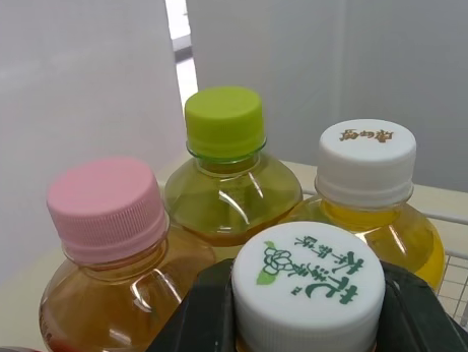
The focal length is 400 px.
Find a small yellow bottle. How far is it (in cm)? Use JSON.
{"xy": [366, 155], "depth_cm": 11.0}
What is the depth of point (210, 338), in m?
0.066
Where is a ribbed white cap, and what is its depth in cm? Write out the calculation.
Location: (308, 281)
Opposite edges: (235, 303), (381, 303)
Size in the image = 381 - 235 = 146 px
Actual size ≈ 2.8 cm
Distance = focal length * actual size / size in the image = 400 * 2.8 / 146 = 7.7 cm
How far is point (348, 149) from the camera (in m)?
0.113
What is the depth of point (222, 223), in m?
0.160
